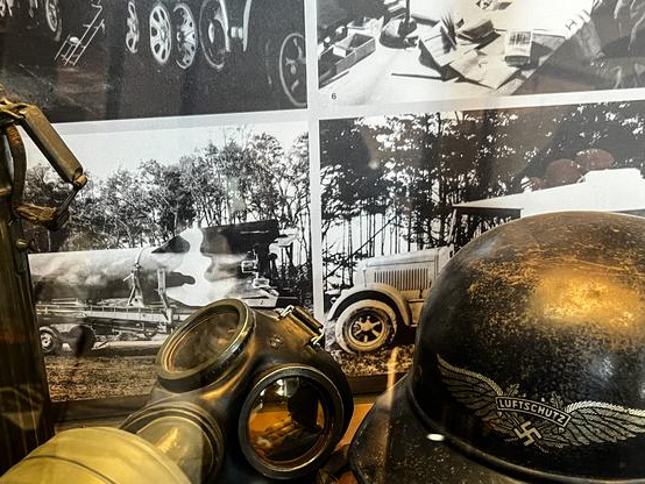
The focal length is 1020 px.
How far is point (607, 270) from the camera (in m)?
0.498
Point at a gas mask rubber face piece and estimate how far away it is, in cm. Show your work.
Location: (246, 399)
Endpoints: (122, 427), (341, 374)
Apparent size = sqrt((341 - 122)^2 + (427 - 374)^2) = 225 px
Physical size ≈ 13.1 cm
Distance = focal length * physical size / apparent size = 1020 * 13.1 / 225 = 59.4 cm
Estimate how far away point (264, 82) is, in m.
0.665
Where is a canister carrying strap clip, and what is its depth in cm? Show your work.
Location: (48, 150)
Endpoints: (18, 102), (59, 228)
Apparent size = sqrt((59 - 18)^2 + (228 - 102)^2) = 133 px
Physical size ≈ 6.8 cm
Distance = focal length * physical size / apparent size = 1020 * 6.8 / 133 = 52.2 cm
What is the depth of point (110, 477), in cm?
47.0
